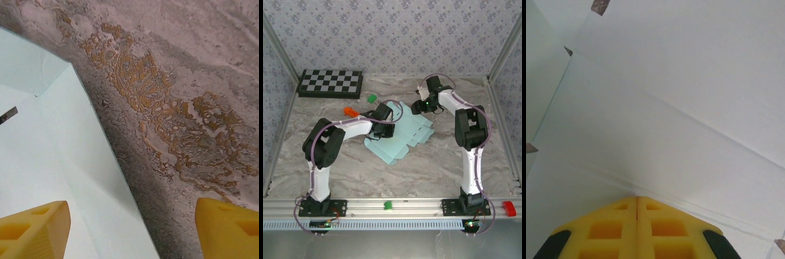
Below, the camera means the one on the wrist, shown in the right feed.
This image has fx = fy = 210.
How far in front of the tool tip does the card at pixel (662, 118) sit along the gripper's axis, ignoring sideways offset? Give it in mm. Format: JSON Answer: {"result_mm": 21}
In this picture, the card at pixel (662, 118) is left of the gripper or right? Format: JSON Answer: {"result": "right"}
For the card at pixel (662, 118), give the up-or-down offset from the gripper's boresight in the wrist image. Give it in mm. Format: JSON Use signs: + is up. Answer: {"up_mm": 34}
